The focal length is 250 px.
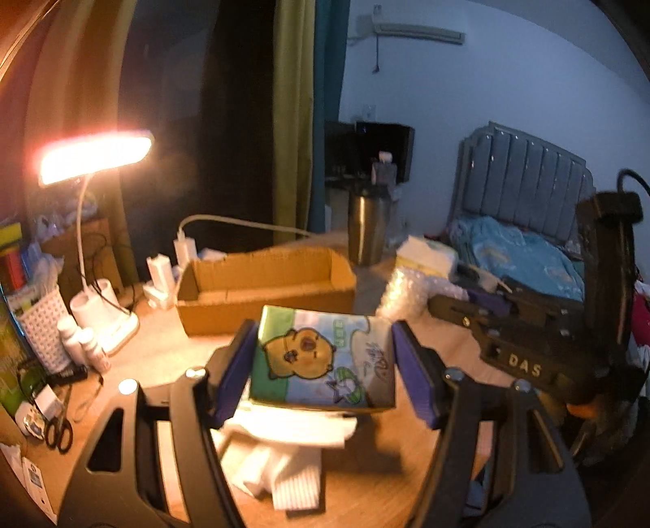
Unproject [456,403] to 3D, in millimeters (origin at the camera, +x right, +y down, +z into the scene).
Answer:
(40, 43, 58)

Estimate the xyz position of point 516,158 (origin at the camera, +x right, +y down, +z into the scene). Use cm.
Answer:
(162.4, -87.4, 147.7)

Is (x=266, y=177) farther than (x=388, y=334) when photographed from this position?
Yes

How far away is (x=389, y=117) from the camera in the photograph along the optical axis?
5.935 ft

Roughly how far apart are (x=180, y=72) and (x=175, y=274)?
0.786 meters

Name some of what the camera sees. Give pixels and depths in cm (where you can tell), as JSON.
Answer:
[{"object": "air conditioner", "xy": [418, 32]}, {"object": "pale wall", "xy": [487, 89], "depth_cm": 136.0}, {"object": "padded grey headboard", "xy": [524, 174], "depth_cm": 150.0}, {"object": "tissue pack", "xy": [325, 359], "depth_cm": 10.0}]

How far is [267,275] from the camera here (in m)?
0.434

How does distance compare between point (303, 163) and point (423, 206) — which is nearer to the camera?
point (303, 163)

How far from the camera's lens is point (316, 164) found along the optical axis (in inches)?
43.05

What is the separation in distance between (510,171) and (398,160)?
1.022 m

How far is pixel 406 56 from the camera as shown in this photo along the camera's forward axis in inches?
59.27

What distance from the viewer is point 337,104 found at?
143.1cm

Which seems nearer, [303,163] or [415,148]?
[303,163]

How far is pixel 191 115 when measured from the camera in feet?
2.317

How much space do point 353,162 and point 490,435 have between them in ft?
6.042

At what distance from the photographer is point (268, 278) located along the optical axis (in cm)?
43.6

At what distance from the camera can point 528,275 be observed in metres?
0.953
